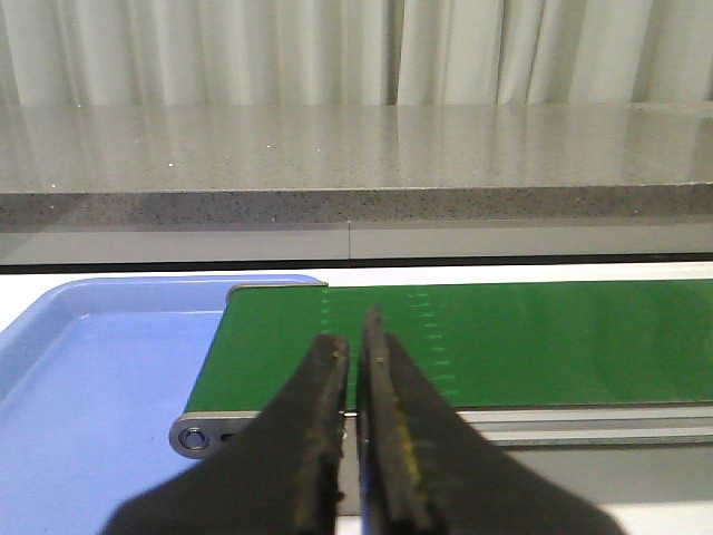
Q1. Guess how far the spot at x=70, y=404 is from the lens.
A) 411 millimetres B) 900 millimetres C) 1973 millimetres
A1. A

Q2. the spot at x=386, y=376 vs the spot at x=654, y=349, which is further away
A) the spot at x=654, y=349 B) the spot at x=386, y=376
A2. A

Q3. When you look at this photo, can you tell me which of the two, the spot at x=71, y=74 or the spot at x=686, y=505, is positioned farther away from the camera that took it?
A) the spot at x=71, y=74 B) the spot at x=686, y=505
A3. A

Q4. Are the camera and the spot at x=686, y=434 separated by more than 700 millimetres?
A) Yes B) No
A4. B

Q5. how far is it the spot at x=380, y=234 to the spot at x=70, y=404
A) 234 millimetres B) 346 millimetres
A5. B

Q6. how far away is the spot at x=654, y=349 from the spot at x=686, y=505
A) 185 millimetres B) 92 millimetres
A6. B

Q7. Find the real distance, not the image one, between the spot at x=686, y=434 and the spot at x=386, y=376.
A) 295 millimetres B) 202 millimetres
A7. A

